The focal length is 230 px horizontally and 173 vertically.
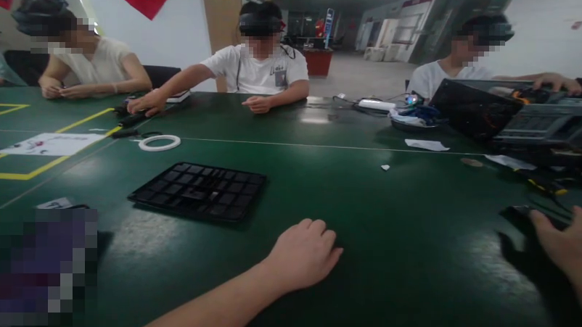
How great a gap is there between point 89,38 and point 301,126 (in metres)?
1.113

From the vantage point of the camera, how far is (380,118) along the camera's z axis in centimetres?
95.1

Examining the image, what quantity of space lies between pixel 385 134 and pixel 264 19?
30.55 inches

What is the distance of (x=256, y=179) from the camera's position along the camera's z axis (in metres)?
0.497

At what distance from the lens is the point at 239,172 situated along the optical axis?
0.519 m

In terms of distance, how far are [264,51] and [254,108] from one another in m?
0.550

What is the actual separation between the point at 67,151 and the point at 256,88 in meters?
0.881

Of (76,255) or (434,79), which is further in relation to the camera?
(434,79)

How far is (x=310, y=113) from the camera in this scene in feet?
3.118

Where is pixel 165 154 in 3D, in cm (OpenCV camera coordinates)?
(-34.6, -3.5, 59.3)

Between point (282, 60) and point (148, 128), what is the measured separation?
0.814m

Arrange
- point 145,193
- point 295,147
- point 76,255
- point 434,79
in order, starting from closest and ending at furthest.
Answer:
1. point 76,255
2. point 145,193
3. point 295,147
4. point 434,79

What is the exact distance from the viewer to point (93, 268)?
1.169ft

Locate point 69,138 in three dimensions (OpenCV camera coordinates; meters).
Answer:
(-0.694, -0.102, 0.645)

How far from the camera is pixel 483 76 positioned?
4.505 feet

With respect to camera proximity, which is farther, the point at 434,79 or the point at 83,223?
the point at 434,79

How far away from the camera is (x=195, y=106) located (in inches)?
39.01

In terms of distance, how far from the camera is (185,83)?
0.905 m

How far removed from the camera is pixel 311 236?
0.326m

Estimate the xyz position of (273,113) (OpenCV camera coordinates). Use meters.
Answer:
(-0.077, -0.282, 0.938)

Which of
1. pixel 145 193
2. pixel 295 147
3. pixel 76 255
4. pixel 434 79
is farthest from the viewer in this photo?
pixel 434 79

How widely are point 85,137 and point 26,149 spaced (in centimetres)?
14.3
